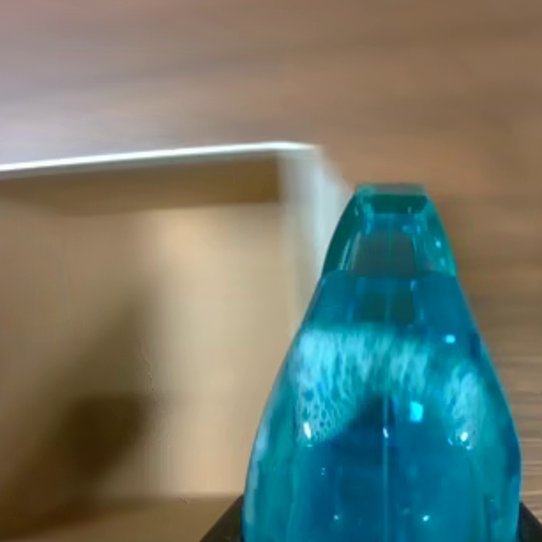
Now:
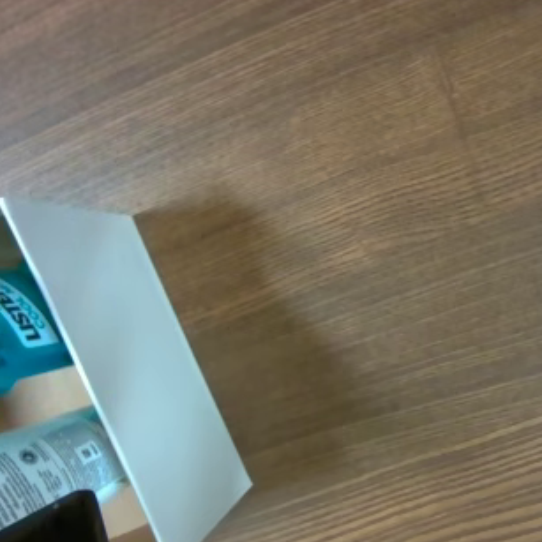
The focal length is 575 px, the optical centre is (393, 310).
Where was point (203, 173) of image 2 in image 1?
[423, 154]
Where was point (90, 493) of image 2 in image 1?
on the gripper
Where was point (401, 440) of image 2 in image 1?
[539, 470]
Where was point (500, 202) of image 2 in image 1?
out of view
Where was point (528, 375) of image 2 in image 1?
out of view
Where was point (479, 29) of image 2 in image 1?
out of view
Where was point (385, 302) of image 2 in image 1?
out of view
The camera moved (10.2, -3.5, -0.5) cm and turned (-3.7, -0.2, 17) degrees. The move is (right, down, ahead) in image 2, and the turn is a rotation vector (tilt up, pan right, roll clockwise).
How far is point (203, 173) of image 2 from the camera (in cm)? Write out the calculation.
Same point in image 1: (423, 154)
Lens distortion: small
Without the rotation = (423, 154) rotated by (3.7, 0.2, -17) degrees = (372, 112)
Disparity in x = 372 − 203 = 169 px
Pixels from centre = 372 − 393 = -21 px
Depth = (focal length × move right − pixels from centre × move ahead) ÷ disparity = (575 × 10.2 − (-21) × (-0.5)) ÷ 169 = (5865 − 10.5) ÷ 169 = 5854.5 ÷ 169 = 34.6 cm
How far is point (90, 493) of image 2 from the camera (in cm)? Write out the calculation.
Same point in image 1: it moves with the camera, so can't triangulate
Depth by eye ≈ 9.0 cm
